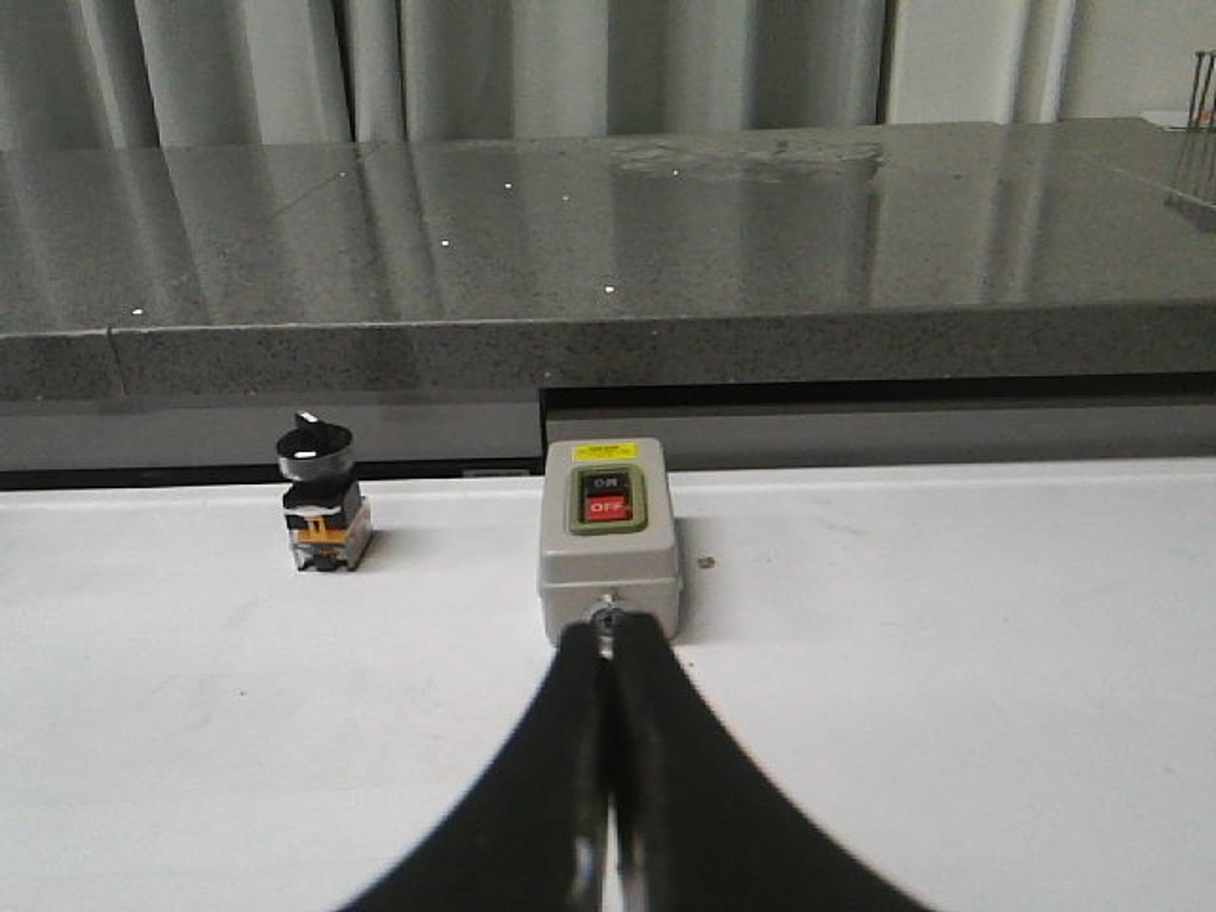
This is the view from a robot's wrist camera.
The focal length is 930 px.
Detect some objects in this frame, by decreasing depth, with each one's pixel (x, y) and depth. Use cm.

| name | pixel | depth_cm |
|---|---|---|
| small black orange device | [327, 515] | 43.7 |
| gray switch box | [608, 542] | 38.0 |

